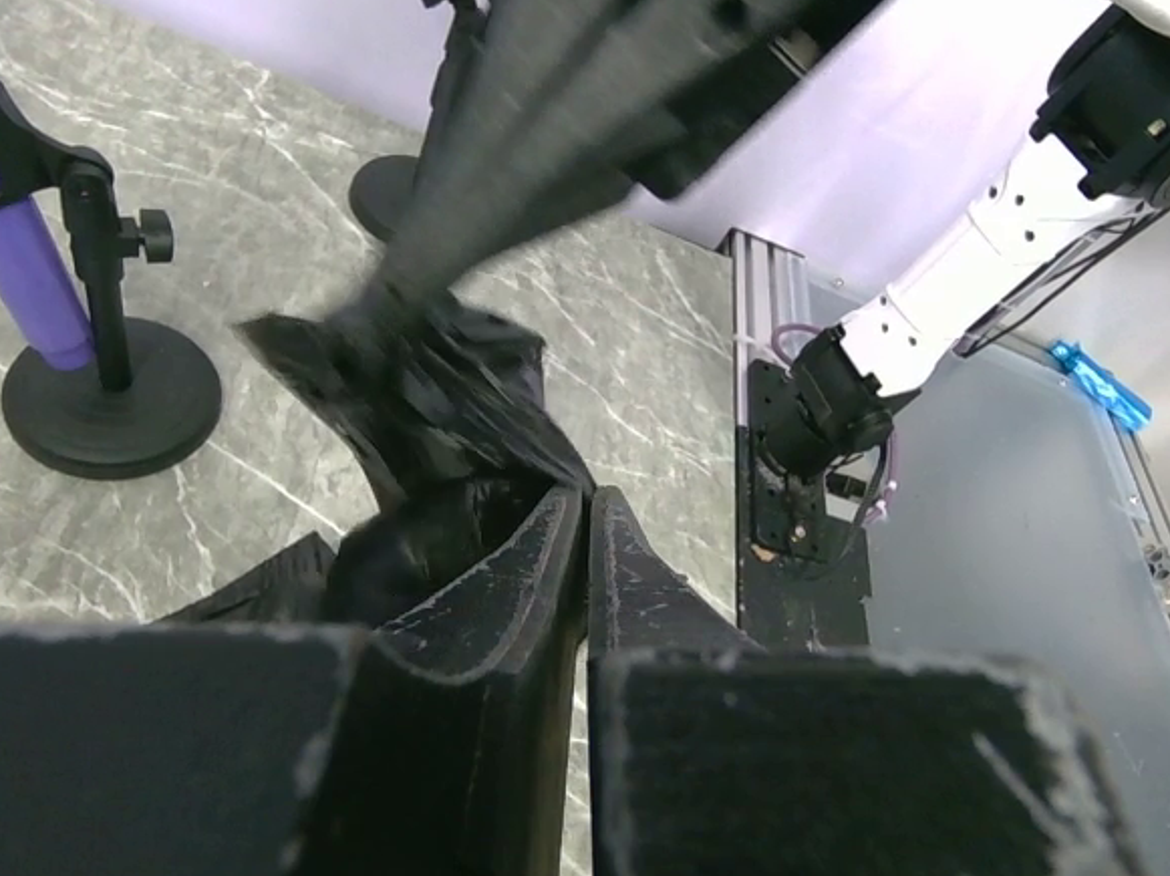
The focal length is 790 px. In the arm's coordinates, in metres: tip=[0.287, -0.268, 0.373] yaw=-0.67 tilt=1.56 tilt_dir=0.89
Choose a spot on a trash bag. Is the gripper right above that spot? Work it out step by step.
Trash bag: pixel (454, 438)
Spot straight below the gripper: (359, 839)
Offset right in the image ≈ -0.027 m (measured in the arm's xy plane; from this camera angle, the point appears right of the landing spot)
Offset up in the image ≈ 0.009 m
Image right, in the arm's axes = (cos(yaw), sin(yaw)) = (cos(-0.67), sin(-0.67)) = (0.784, -0.621)
Image up, in the arm's axes = (-sin(yaw), cos(yaw)) = (0.621, 0.784)
Move = offset right × image right + offset up × image up = -0.027 × (0.784, -0.621) + 0.009 × (0.621, 0.784) = (-0.016, 0.024) m
New position = tip + move = (0.287, -0.268) + (-0.016, 0.024) = (0.271, -0.244) m
Length of the move = √((-0.016)² + 0.024²) = 0.029 m
Lined up (within 0.02 m)? 0.029 ≥ 0.02, so no
